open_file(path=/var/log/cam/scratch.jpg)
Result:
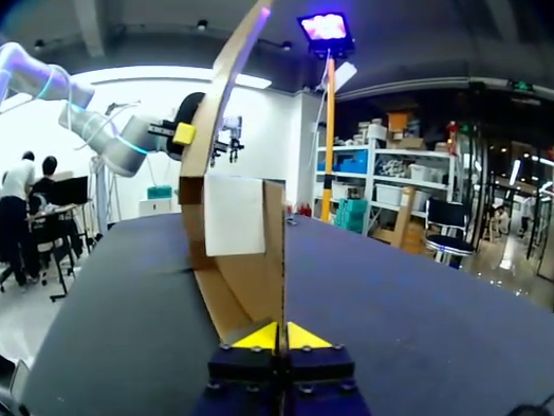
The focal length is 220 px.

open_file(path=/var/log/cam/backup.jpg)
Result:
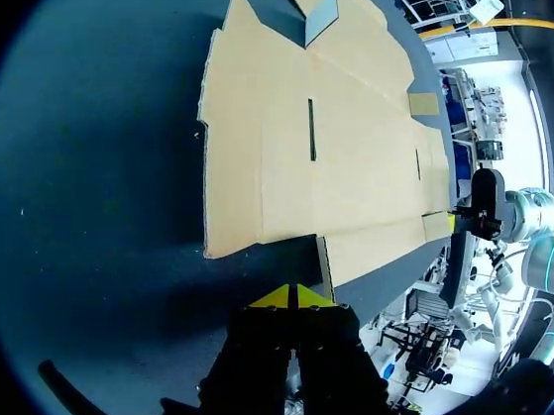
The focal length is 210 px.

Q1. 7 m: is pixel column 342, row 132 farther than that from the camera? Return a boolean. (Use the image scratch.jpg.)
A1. False

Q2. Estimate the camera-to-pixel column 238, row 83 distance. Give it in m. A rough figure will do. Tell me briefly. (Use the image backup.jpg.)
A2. The depth is 0.1 m.

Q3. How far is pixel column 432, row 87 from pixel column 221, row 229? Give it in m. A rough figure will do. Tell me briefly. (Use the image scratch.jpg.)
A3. Roughly 3.4 m.

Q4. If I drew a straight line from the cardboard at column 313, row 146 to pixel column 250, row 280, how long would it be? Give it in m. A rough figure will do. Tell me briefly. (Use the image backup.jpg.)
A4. About 0.1 m, straight-line.

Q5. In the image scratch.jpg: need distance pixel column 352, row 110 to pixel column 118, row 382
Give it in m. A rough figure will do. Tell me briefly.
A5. Roughly 4.2 m.

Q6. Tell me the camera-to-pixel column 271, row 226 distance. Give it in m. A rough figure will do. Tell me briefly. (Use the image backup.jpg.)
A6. 0.1 m.

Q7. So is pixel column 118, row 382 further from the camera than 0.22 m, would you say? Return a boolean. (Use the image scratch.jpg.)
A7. False

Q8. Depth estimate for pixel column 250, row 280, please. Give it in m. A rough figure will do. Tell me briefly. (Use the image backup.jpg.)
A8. Close to 0.1 m.

